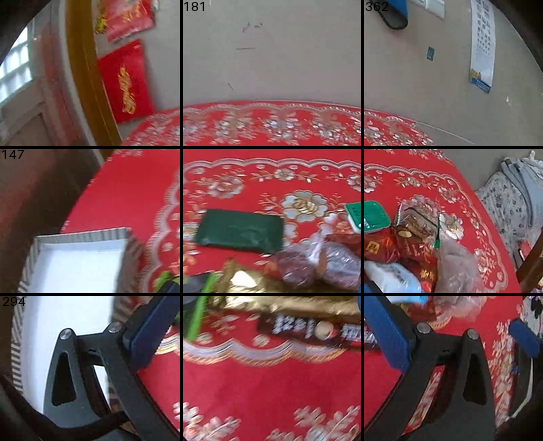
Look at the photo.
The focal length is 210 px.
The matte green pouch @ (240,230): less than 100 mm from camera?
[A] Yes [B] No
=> B
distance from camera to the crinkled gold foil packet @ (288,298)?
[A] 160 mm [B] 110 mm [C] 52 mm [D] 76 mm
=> A
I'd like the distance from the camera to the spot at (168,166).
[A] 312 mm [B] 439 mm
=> A
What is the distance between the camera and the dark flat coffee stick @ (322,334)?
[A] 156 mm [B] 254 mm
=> A
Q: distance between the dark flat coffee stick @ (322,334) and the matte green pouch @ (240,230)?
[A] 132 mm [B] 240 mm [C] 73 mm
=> A
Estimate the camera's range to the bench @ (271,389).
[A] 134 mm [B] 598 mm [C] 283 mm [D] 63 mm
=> A
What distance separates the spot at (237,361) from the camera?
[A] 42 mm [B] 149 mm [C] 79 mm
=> B
